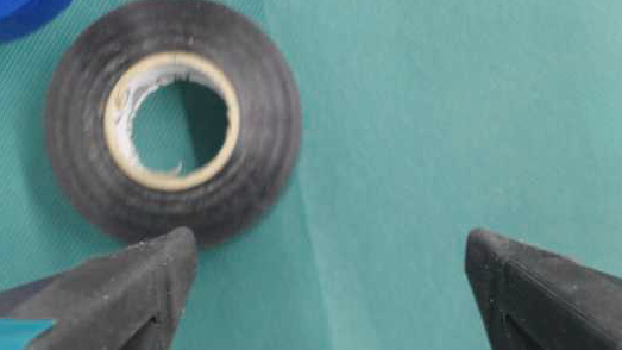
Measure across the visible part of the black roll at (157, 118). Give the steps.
Real span ≈ 6.9 cm
Endpoints: (45, 112), (299, 126)
Span in pixels = √((299 - 45)² + (126 - 112)²) = 254 px
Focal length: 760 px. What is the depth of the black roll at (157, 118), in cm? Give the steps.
Distance = focal length × real span / span in pixels = 760 × 6.9 / 254 = 20.6 cm
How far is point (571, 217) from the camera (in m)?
0.221
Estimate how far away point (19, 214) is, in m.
0.220
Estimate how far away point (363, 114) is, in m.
0.223
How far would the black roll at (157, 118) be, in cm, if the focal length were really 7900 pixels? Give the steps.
Distance = focal length × real span / span in pixels = 7900 × 6.9 / 254 = 214.6 cm
